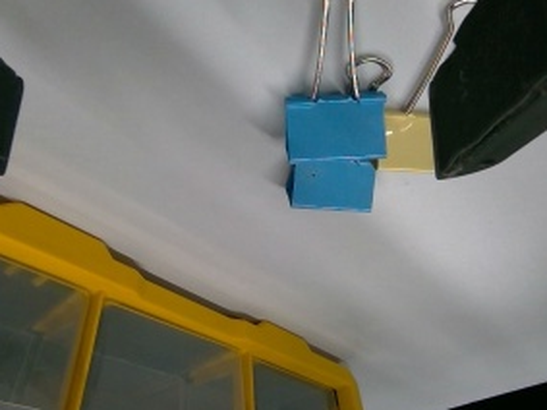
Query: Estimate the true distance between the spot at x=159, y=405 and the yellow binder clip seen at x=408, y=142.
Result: 18.7cm
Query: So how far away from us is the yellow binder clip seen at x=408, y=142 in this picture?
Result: 18.9cm
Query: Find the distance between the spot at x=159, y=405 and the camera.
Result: 22.7cm
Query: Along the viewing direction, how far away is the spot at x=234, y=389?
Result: 27.6cm
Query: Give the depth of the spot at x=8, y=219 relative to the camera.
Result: 19.9cm
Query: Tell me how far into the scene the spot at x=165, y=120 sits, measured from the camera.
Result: 18.4cm
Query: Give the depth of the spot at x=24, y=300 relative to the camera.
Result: 20.0cm
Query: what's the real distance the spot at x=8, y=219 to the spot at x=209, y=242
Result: 10.3cm
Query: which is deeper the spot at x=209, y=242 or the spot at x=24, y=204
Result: the spot at x=209, y=242
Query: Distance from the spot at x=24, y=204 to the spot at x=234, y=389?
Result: 17.1cm
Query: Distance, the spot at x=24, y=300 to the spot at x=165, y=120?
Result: 11.1cm
